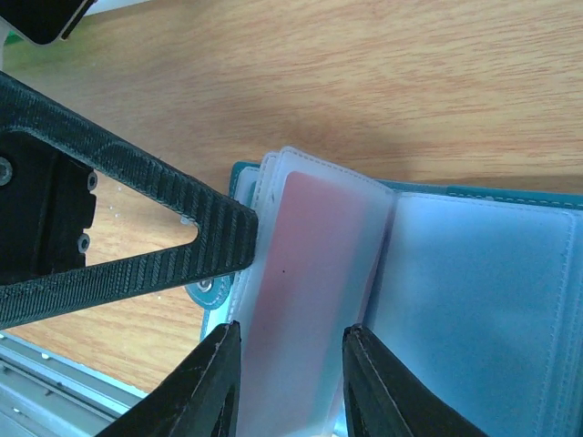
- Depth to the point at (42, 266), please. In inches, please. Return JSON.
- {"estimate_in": 3.9}
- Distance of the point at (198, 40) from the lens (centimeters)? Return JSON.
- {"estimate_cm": 20.2}
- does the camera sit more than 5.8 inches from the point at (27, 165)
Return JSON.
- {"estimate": false}
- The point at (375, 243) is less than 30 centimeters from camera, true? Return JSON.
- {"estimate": true}
